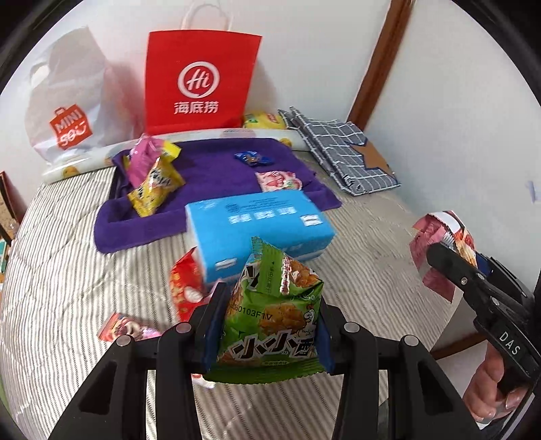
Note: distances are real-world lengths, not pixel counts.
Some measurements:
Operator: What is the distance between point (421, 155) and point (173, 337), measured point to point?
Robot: 71.2 centimeters.
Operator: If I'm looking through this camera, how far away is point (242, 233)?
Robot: 20.1 centimeters.
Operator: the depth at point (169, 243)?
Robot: 24.3 centimeters.
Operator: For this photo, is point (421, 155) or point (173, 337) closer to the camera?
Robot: Point (173, 337).
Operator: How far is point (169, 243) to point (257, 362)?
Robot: 20.7 centimeters.
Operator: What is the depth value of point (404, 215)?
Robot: 43.0 centimeters.
